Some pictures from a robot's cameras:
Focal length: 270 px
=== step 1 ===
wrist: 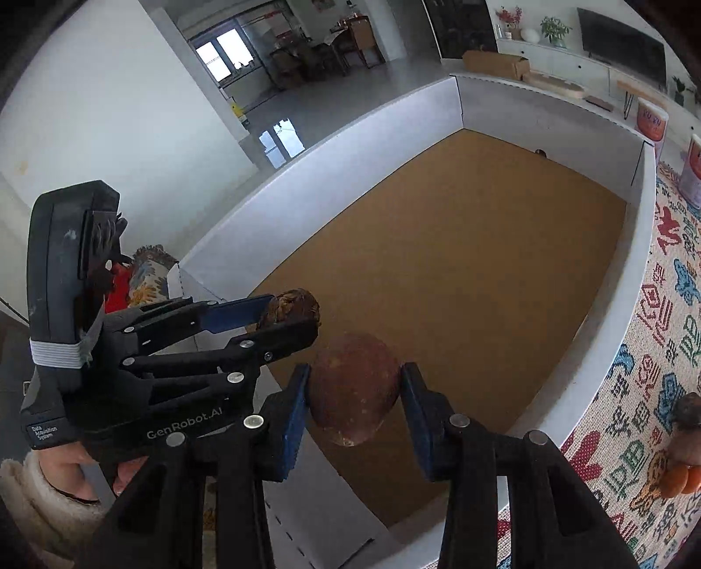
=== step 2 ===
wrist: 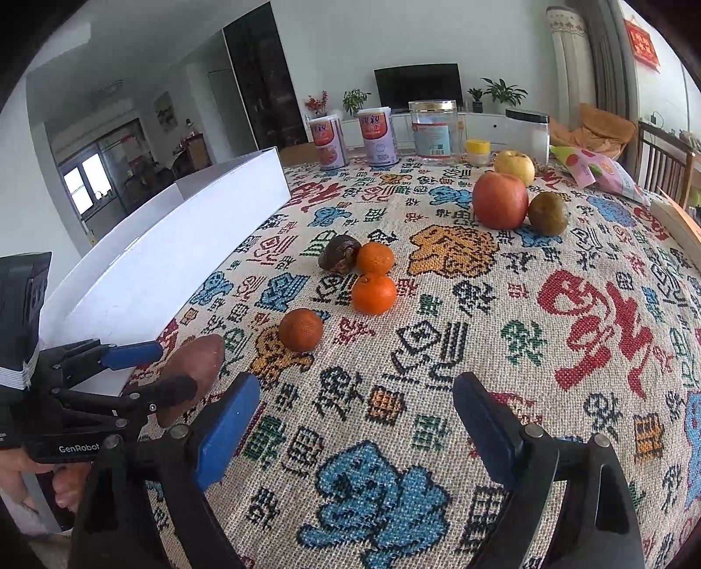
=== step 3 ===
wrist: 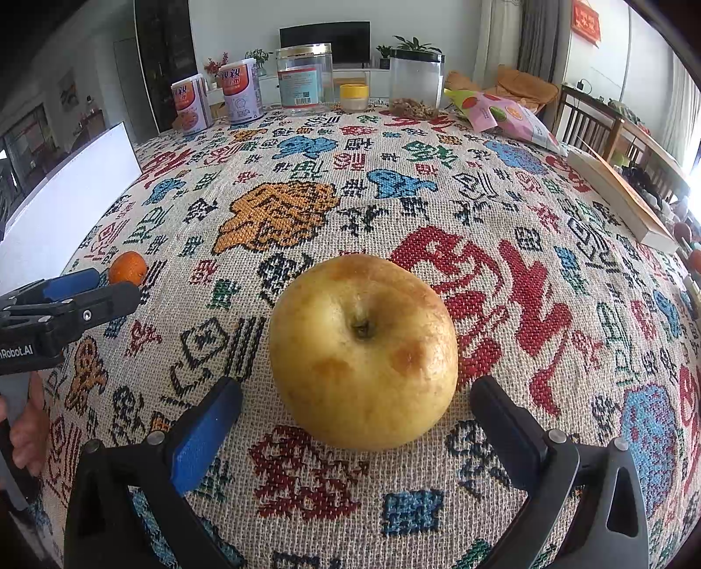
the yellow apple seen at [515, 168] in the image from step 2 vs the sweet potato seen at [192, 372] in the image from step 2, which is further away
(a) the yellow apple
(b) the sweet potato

a

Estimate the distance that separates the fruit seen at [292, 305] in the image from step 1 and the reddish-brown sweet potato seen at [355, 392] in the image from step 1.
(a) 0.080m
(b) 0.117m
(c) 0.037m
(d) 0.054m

a

